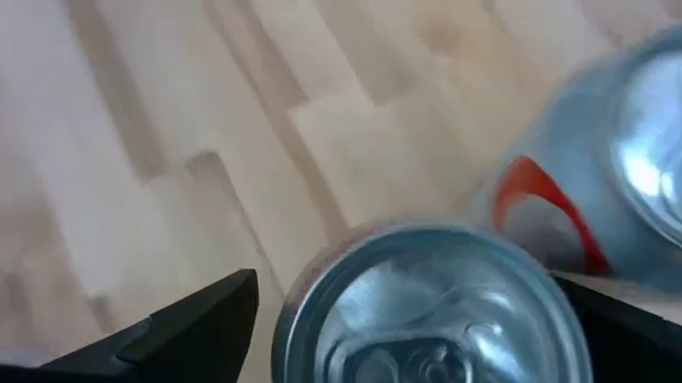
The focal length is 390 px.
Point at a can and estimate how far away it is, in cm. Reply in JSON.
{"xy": [608, 196], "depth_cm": 7.9}
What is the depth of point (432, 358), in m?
0.079
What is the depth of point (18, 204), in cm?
20.0
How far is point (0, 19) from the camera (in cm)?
22.4
